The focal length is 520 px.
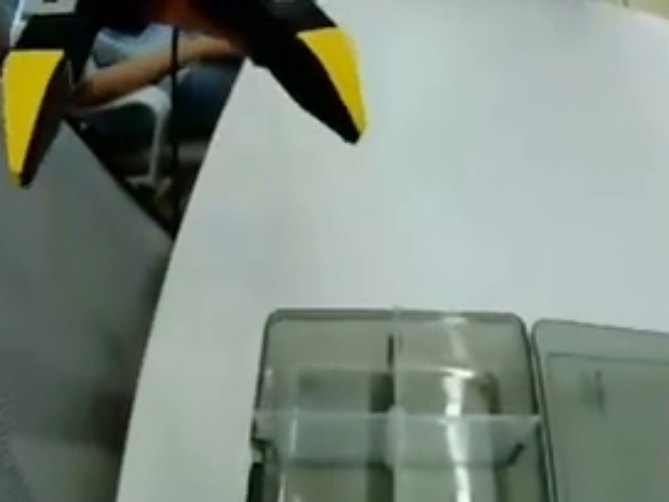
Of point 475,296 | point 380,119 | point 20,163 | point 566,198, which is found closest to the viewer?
point 20,163

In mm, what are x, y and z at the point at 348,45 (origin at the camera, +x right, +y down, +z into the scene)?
(3, -78, 187)

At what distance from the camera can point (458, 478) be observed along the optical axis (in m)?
0.21

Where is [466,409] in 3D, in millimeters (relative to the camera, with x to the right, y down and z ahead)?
(63, 74, 234)

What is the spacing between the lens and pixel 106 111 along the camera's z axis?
84.9cm

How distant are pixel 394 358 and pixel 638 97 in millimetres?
401

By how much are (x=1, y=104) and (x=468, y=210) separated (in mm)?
285

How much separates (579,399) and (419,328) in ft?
0.26

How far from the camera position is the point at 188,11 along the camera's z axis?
22.3cm

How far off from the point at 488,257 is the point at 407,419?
146 millimetres

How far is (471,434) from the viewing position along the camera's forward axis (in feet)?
0.63

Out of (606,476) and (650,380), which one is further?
(650,380)

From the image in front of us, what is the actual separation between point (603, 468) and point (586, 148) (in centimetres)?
27.5

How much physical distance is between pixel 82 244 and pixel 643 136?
435mm

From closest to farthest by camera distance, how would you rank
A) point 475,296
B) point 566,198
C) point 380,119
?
point 475,296 < point 566,198 < point 380,119

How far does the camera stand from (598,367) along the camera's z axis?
0.714 feet

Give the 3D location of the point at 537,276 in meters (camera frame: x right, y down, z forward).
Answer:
(0.118, 0.012, 0.291)

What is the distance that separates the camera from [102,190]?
288 millimetres

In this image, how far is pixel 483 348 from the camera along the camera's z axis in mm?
229

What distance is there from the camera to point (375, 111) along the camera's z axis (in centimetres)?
41.4

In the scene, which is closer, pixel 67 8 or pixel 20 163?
pixel 20 163

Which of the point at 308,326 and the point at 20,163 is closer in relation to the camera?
the point at 20,163

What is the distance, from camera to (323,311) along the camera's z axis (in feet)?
0.74
